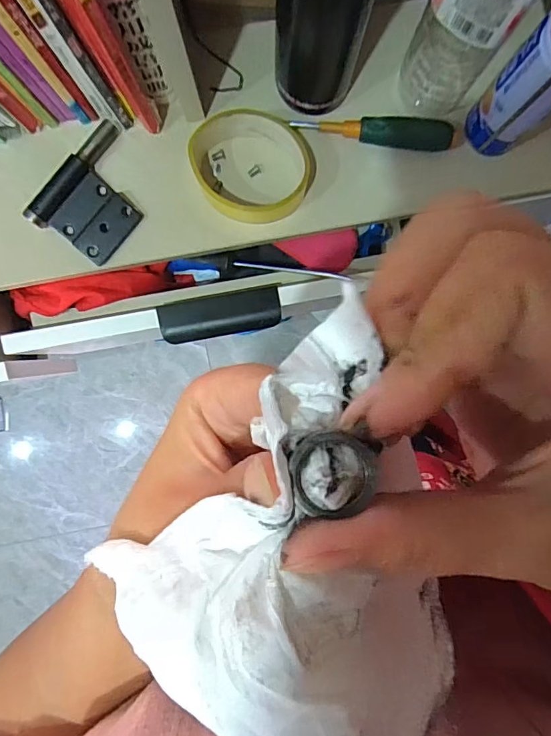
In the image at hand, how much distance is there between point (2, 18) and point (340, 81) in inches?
9.47

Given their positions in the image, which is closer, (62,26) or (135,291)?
(62,26)

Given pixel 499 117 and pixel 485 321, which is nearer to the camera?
pixel 485 321

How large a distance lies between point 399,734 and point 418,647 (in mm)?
23

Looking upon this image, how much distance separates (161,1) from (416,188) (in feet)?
0.840

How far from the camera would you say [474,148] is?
1.433ft

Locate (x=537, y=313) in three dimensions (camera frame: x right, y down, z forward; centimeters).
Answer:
(4.6, -0.9, 8.0)

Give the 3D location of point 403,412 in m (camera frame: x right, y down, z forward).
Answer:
(0.025, 0.009, 0.089)

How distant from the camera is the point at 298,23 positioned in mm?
343

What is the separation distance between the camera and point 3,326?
1.663ft

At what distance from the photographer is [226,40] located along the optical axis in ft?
1.433

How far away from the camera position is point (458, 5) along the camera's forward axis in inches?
12.25

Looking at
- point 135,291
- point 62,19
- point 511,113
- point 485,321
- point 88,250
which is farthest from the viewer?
point 135,291

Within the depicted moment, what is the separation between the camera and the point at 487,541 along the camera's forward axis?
0.097 meters

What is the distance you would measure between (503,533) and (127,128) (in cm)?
46.0

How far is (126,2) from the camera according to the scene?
323mm

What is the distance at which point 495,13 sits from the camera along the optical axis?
303 mm

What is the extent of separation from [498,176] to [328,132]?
0.166 m

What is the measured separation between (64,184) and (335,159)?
243 mm

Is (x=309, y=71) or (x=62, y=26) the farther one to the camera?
(x=309, y=71)

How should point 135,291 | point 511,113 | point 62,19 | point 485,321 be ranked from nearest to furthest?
point 485,321 < point 62,19 < point 511,113 < point 135,291

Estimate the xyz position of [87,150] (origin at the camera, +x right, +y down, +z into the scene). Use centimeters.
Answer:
(-16.2, -18.7, 42.7)

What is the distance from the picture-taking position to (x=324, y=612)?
9.9 cm
